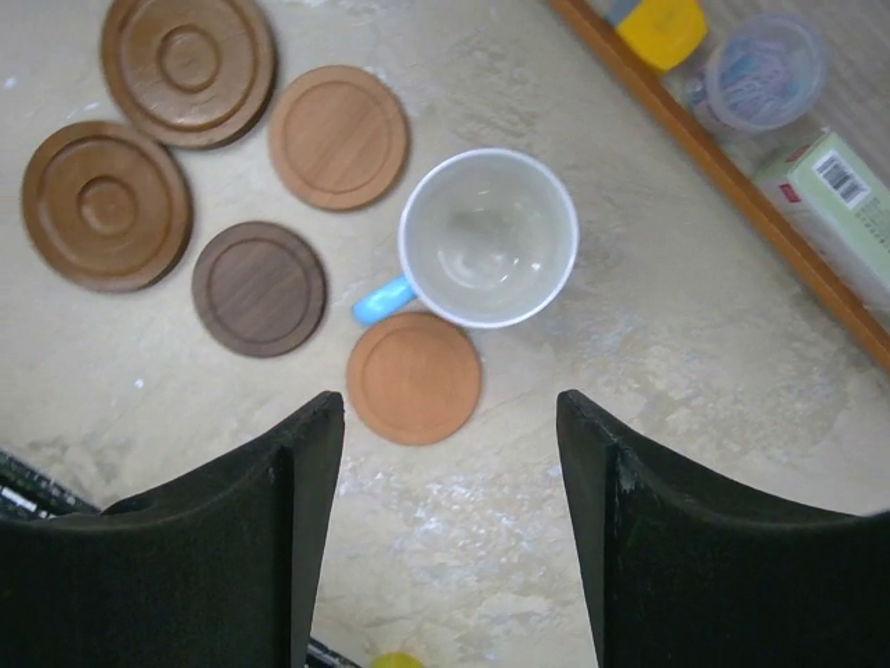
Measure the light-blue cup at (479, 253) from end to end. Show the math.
True size ≈ 8.3 cm
Opposite edges: (446, 320), (529, 157)
Size in pixels = √((529 - 446)² + (320 - 157)²) = 183 px
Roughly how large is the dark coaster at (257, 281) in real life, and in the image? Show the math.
True size ≈ 9.0 cm
Opposite edges: (192, 289), (326, 289)
Size in pixels = 326 - 192 = 134 px
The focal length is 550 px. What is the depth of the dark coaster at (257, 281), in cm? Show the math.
Distance = focal length · true size / size in pixels = 550 · 9.0 / 134 = 36.9 cm
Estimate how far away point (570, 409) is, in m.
0.13
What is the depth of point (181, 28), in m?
0.34
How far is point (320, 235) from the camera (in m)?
0.36
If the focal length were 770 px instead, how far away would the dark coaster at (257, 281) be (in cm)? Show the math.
Distance = focal length · true size / size in pixels = 770 · 9.0 / 134 = 51.7 cm
